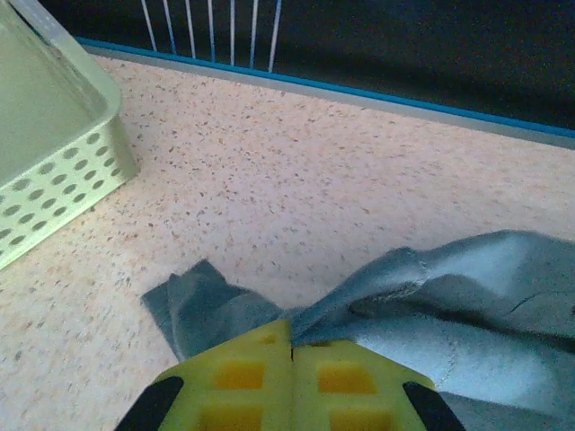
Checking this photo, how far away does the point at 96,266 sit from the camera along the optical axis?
245 millimetres

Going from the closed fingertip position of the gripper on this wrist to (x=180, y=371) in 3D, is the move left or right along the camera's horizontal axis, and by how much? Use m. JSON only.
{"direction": "left", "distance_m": 0.022}

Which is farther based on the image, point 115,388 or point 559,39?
point 559,39

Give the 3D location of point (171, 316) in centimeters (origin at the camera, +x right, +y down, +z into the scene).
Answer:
(-7.8, 6.8, 23.5)

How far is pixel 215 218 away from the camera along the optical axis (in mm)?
270

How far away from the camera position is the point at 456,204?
305mm

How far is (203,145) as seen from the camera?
291 millimetres

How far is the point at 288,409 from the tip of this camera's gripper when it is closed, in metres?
0.038

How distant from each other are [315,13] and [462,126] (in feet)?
0.583

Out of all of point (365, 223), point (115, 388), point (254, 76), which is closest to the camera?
point (115, 388)

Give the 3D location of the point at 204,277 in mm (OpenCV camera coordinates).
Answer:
(-60, 45, 251)

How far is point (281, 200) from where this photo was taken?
283 millimetres

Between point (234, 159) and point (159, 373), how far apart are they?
0.167 m

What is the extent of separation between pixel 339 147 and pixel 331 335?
0.805 feet

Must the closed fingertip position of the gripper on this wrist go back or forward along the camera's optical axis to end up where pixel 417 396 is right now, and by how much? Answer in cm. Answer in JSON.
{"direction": "back", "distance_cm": 3.5}

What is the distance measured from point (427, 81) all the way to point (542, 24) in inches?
3.62

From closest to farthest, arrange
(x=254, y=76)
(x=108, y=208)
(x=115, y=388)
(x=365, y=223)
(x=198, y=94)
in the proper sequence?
(x=115, y=388) → (x=108, y=208) → (x=365, y=223) → (x=198, y=94) → (x=254, y=76)

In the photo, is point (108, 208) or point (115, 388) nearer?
point (115, 388)

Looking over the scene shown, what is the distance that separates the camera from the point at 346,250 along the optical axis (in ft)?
0.906

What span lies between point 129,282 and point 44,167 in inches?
3.76

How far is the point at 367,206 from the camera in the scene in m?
0.292

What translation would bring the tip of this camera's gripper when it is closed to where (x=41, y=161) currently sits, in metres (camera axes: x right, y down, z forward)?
(-0.131, -0.063, 0.090)

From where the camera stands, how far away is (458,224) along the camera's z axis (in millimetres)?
299

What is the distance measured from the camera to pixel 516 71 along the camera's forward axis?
1.010 ft

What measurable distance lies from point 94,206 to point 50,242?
3.8 centimetres

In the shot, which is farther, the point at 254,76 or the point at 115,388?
the point at 254,76

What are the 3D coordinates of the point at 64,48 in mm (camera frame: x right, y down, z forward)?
(-135, -101, 209)
